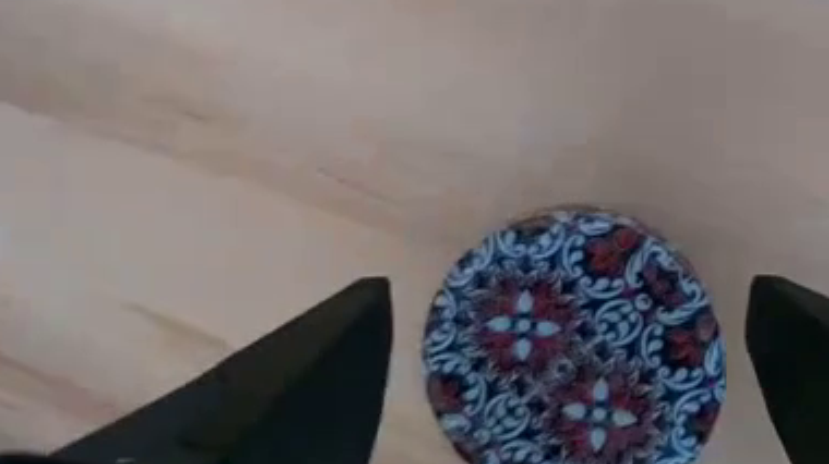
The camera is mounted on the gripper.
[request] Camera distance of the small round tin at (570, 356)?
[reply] Roughly 14.2 centimeters from the viewpoint.
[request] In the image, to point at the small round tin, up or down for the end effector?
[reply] Should be down.
